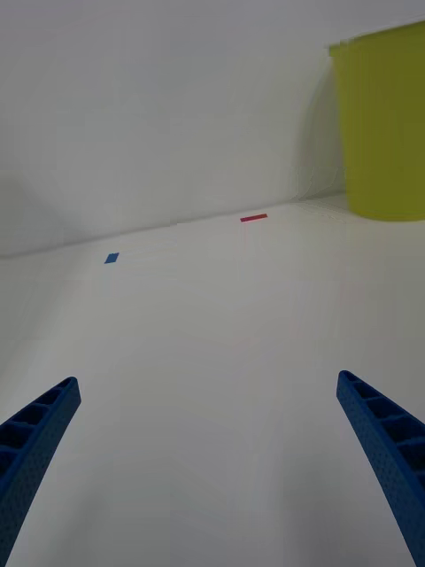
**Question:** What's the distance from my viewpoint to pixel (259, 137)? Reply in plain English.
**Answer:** It's about 0.567 meters away.

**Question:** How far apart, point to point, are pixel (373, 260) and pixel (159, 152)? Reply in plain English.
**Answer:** ~0.370 meters

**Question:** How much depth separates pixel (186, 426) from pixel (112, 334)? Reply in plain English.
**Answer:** 0.119 meters behind.

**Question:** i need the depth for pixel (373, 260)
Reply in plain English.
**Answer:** The camera is 0.401 meters from pixel (373, 260).

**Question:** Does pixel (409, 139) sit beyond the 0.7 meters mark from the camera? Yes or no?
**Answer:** no

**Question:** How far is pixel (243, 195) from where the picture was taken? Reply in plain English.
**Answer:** 0.617 meters, roughly.

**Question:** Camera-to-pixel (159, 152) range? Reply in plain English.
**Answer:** I'd estimate 0.569 meters.

